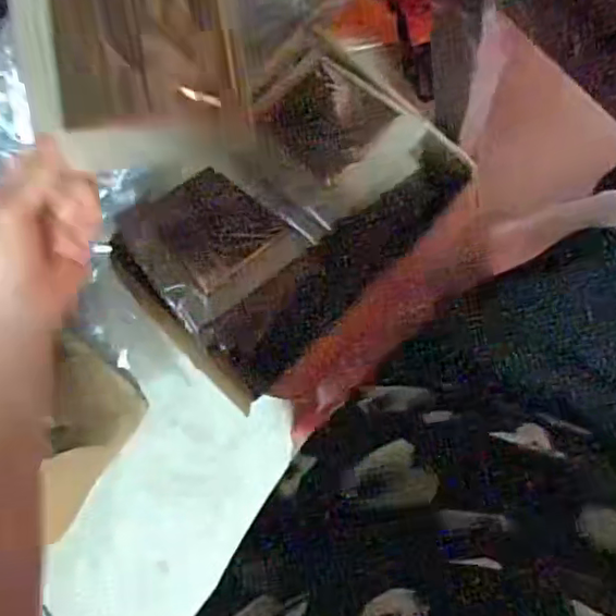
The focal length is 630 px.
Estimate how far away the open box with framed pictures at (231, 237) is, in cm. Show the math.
Edge pixels: (405, 95), (167, 335)
Physical size ≈ 39.1 cm
Size in pixels = sqrt((405 - 167)^2 + (335 - 95)^2) = 338 px
Depth = focal length * physical size / size in pixels = 630 * 39.1 / 338 = 72.9 cm
